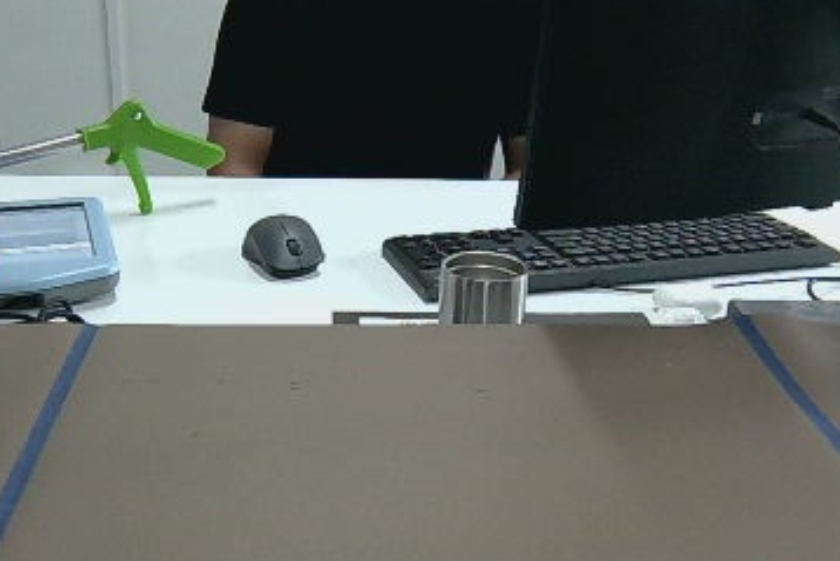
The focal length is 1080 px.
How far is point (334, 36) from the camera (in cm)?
143.7
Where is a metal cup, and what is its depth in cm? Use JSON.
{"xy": [482, 289], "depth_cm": 69.3}
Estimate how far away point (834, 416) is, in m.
0.568
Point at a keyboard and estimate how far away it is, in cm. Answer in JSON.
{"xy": [742, 242], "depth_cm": 108.0}
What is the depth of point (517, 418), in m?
0.559
